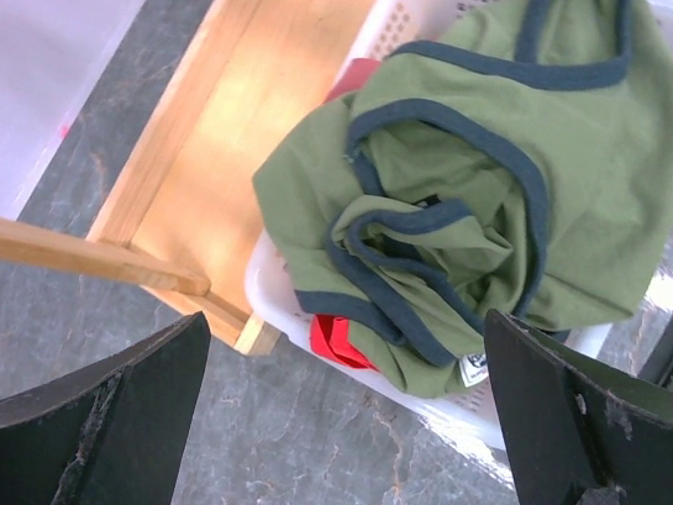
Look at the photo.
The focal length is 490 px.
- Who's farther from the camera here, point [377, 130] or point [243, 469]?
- Point [243, 469].
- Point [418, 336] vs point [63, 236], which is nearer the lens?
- Point [418, 336].
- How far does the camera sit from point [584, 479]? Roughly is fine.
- 83 millimeters.
